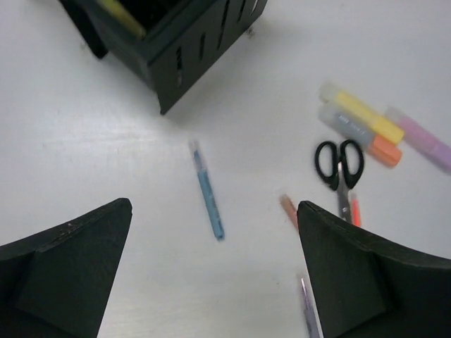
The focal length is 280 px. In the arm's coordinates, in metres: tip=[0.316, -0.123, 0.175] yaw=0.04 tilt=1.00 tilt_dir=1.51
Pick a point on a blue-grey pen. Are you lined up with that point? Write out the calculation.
Blue-grey pen: at (208, 190)
Going straight down, the gripper lands at: (195, 204)
Offset right in the picture ≈ 0.015 m
Offset up in the picture ≈ 0.016 m
Picture right, in the arm's axes = (cos(yaw), sin(yaw)) = (cos(0.04), sin(0.04)) = (0.999, 0.040)
Picture up, in the arm's axes = (-sin(yaw), cos(yaw)) = (-0.040, 0.999)
Move = offset right × picture right + offset up × picture up = 0.015 × (0.999, 0.040) + 0.016 × (-0.040, 0.999) = (0.014, 0.017) m
New position = tip + move = (0.316, -0.123) + (0.014, 0.017) = (0.330, -0.106) m
Distance to move = √(0.014² + 0.017²) = 0.022 m
Lined up (within 0.02 m)? 0.022 ≥ 0.02, so no
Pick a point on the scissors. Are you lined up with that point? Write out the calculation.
Scissors: at (339, 163)
Going straight down, the gripper lands at: (195, 204)
Offset right in the picture ≈ 0.176 m
Offset up in the picture ≈ 0.051 m
Picture right, in the arm's axes = (cos(yaw), sin(yaw)) = (cos(0.04), sin(0.04)) = (0.999, 0.040)
Picture up, in the arm's axes = (-sin(yaw), cos(yaw)) = (-0.040, 0.999)
Move = offset right × picture right + offset up × picture up = 0.176 × (0.999, 0.040) + 0.051 × (-0.040, 0.999) = (0.174, 0.058) m
New position = tip + move = (0.316, -0.123) + (0.174, 0.058) = (0.490, -0.065) m
Distance to move = √(0.174² + 0.058²) = 0.183 m
Lined up (within 0.02 m)? 0.183 ≥ 0.02, so no
